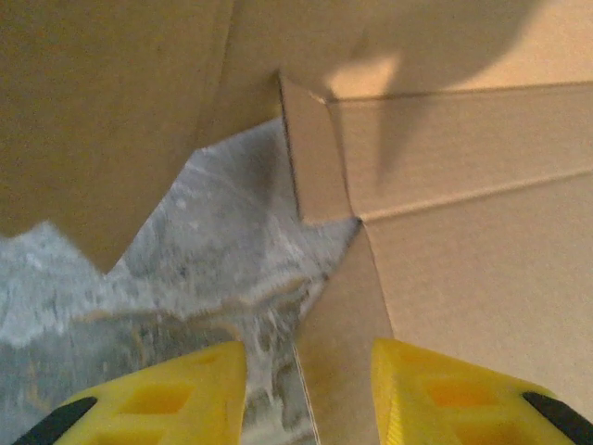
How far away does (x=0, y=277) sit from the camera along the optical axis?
8.6cm

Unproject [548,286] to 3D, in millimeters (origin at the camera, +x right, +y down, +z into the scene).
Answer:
(98, 25, 143)

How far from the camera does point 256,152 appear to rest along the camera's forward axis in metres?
0.112

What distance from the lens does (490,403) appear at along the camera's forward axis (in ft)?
0.205

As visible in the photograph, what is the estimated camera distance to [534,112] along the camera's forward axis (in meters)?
0.154

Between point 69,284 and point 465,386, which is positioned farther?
point 69,284

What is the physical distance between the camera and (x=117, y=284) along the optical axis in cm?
9.4

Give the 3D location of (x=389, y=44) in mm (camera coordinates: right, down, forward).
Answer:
(25, -50, 101)

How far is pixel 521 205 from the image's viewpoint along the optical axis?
14.4cm

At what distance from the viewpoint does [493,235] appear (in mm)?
137

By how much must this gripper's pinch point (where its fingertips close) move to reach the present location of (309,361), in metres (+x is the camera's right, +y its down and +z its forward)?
(0.001, 0.006, 0.014)

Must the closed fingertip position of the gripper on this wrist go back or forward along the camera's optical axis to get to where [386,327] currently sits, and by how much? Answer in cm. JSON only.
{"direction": "forward", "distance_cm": 2.4}

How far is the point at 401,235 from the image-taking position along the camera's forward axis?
124 mm

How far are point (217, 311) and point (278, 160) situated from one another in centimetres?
4.8

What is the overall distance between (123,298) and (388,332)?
0.079 m

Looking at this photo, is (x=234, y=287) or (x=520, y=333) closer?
(x=234, y=287)

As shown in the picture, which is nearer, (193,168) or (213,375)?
(213,375)

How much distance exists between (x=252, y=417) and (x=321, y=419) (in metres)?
0.020

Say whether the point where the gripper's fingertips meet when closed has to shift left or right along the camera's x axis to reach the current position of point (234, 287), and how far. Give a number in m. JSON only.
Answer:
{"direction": "left", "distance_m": 0.020}

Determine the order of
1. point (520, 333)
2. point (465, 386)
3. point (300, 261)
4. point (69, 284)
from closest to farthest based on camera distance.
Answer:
point (465, 386)
point (69, 284)
point (300, 261)
point (520, 333)

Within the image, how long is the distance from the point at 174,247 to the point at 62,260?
27mm

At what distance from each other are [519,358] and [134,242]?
5.41 inches

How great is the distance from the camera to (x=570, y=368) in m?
0.140

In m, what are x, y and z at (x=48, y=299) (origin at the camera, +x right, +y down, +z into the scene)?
(-0.062, 0.019, 0.089)

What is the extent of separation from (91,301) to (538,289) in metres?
0.155

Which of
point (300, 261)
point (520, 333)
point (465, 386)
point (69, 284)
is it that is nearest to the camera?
point (465, 386)

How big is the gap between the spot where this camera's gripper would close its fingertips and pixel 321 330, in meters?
0.018
